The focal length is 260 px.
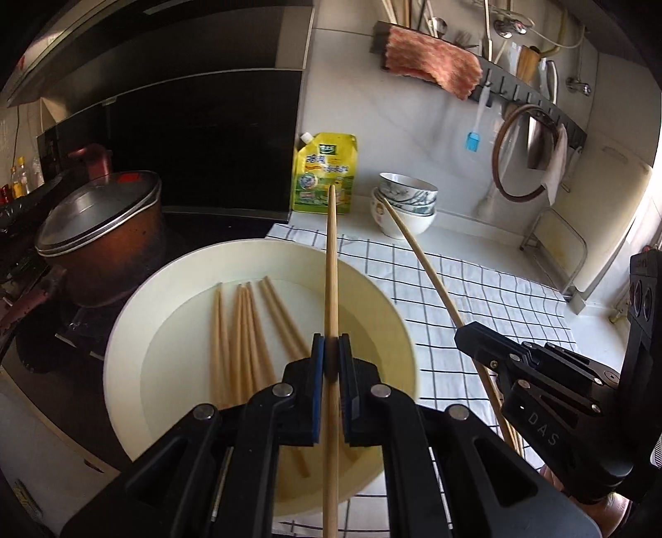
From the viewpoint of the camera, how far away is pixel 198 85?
1.018ft

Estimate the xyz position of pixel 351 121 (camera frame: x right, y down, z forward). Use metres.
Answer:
(0.041, -0.317, 0.444)

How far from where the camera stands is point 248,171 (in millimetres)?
437

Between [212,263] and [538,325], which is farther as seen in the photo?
[538,325]

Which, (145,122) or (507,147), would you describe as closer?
(145,122)

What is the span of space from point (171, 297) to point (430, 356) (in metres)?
0.332

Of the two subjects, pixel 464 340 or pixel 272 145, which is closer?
pixel 464 340

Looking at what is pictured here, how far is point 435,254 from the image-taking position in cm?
44.9

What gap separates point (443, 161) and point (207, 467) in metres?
0.609

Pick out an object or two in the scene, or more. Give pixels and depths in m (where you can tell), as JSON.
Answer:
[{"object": "pink rag", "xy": [431, 66]}, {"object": "lidded brown pot", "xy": [99, 231]}, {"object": "yellow pouch", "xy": [327, 178], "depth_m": 0.501}, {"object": "blue brush", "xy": [473, 140], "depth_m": 0.390}, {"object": "cream bowl", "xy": [173, 290], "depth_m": 0.257}, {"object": "wooden chopstick", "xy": [332, 265], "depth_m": 0.156}]

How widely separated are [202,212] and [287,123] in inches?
10.30

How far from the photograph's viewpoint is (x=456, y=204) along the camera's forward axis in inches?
21.73

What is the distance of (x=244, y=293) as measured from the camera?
301mm

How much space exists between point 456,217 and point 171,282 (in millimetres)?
610

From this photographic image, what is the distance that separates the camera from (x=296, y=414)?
0.232 feet

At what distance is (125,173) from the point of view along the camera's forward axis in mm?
222

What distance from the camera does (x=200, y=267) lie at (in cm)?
27.7

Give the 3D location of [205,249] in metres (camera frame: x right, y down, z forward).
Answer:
(-0.147, -0.033, 0.271)
